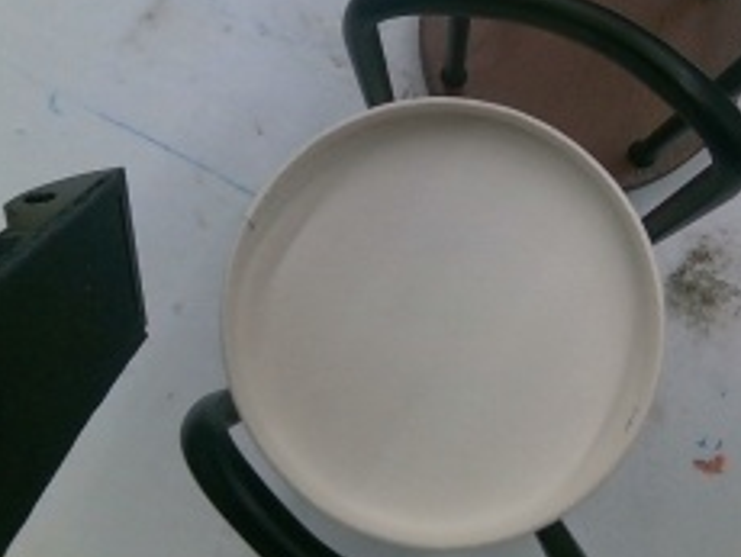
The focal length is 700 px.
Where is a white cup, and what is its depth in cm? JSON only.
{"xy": [442, 320], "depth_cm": 9.0}
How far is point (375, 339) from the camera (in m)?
0.091
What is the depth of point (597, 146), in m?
0.220
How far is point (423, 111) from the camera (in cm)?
9.1
